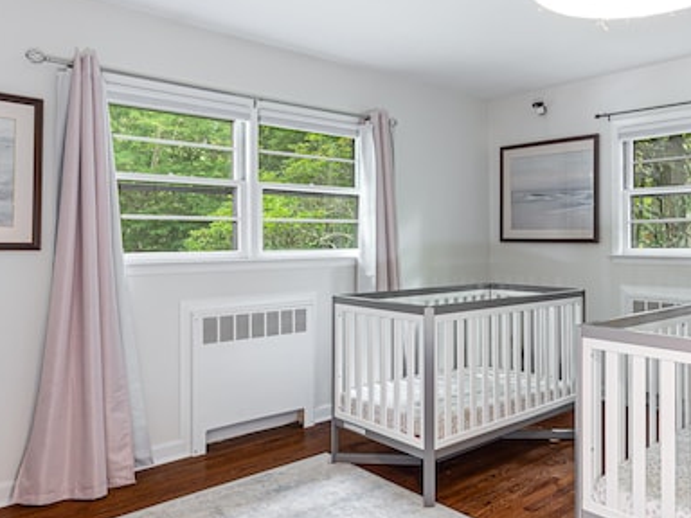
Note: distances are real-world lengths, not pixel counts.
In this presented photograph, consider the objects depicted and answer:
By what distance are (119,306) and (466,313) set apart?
1667 mm

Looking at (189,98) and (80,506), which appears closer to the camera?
(80,506)

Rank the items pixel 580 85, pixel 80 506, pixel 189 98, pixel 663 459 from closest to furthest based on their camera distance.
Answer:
pixel 663 459 → pixel 80 506 → pixel 189 98 → pixel 580 85

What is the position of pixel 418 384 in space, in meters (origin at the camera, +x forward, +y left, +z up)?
(3.14, -0.39, -0.65)

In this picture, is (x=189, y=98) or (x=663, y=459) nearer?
(x=663, y=459)

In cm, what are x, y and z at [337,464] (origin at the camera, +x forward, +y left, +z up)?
(316, 3, -106)

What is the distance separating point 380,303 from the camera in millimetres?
2929

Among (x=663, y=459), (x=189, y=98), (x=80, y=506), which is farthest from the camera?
(x=189, y=98)

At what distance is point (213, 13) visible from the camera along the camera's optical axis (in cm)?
308

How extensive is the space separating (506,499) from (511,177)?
2701mm

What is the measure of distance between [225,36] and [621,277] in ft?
9.62

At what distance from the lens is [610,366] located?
1936 millimetres

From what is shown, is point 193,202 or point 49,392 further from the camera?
point 193,202

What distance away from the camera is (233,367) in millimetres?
3483

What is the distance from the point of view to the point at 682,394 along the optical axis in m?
2.68

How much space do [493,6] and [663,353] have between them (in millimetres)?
1887

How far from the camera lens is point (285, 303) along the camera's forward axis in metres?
3.67

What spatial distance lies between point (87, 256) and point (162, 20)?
1.28 metres

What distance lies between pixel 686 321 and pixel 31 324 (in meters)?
2.94

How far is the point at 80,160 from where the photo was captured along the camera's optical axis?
2.88 m

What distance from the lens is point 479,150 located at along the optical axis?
477cm

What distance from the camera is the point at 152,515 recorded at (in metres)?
2.67

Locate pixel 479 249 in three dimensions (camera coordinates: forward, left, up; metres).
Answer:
(4.79, -1.10, 0.08)
